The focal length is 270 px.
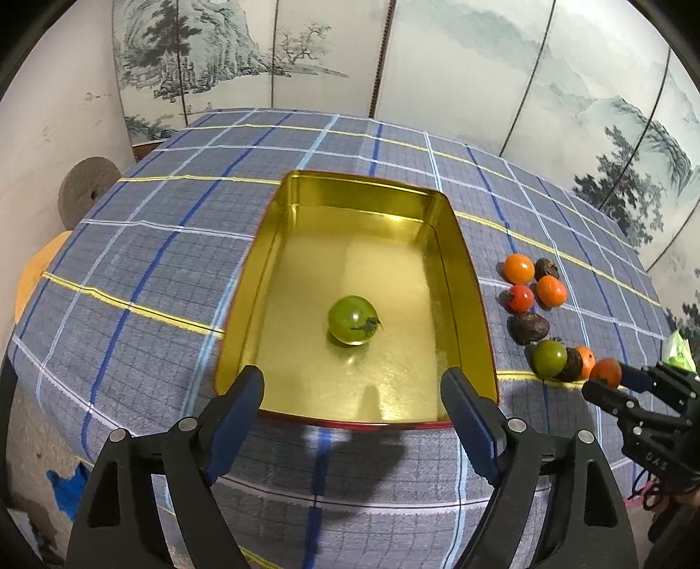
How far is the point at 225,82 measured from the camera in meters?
0.81

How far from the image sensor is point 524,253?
1.019ft

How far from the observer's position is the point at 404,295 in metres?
0.24

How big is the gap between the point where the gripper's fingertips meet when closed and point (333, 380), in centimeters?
6.5

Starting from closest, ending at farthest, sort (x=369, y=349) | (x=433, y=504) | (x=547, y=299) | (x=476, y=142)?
(x=433, y=504) < (x=369, y=349) < (x=547, y=299) < (x=476, y=142)

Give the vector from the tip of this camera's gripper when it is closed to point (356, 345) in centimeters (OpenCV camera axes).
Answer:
(0.5, 0.4, 7.7)

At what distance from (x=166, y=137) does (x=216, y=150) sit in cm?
119.4

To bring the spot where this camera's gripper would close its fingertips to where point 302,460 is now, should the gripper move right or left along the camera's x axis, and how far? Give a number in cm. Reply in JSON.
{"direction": "left", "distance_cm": 3.2}

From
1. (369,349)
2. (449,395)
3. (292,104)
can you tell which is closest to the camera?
(449,395)

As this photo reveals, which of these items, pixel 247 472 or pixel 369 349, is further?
pixel 369 349

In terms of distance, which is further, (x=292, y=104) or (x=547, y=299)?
(x=292, y=104)

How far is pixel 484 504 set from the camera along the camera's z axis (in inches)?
5.44

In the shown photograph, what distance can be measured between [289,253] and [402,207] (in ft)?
0.44

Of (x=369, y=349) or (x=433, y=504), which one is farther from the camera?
(x=369, y=349)

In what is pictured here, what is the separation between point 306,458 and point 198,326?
136 millimetres

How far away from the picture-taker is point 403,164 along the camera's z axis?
15.63 inches

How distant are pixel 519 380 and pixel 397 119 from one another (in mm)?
897

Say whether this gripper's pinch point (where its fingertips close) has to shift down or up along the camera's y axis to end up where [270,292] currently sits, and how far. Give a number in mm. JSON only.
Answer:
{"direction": "up", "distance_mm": 38}

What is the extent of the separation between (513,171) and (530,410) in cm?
54.7

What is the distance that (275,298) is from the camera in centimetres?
22.1

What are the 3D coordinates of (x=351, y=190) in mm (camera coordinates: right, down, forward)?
(1, -112, 270)

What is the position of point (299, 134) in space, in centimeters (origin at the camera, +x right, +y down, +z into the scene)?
(-9.5, -30.0, 42.7)

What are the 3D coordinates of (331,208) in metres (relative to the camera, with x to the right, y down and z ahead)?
(-0.021, -0.098, 0.290)

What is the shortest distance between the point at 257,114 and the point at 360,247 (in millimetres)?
493

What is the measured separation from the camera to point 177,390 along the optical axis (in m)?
0.17

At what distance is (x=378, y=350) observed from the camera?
207mm

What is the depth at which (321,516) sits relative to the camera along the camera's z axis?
0.13m
